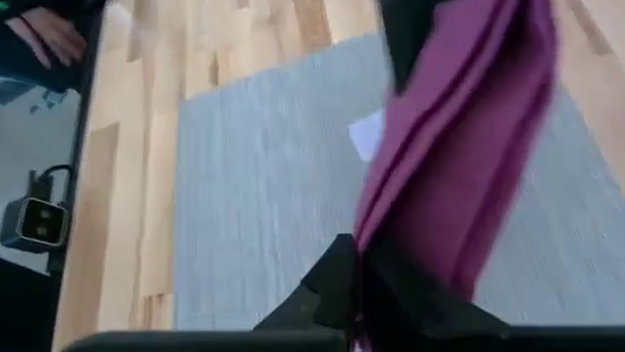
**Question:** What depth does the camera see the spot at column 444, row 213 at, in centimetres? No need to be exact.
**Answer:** 10

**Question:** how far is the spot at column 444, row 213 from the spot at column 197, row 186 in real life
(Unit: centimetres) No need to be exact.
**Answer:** 31

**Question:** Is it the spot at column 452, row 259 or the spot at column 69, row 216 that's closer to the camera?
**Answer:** spot at column 452, row 259

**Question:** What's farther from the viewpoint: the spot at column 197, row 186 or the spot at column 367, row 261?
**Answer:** spot at column 197, row 186

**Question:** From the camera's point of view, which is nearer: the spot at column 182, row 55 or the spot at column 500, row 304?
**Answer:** spot at column 500, row 304

